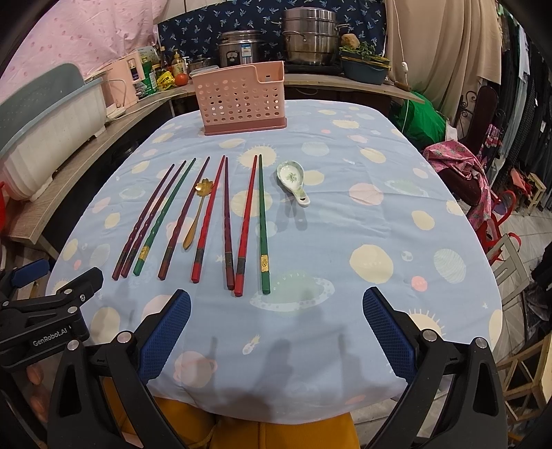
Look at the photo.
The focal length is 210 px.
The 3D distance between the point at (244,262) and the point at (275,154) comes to 21 cm.
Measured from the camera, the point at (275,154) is 34 cm away.
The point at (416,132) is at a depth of 84 cm.
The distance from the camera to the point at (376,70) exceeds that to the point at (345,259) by 45 cm.
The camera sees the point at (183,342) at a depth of 16 cm.
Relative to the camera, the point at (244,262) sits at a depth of 21 cm.
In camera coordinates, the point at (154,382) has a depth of 13 cm.
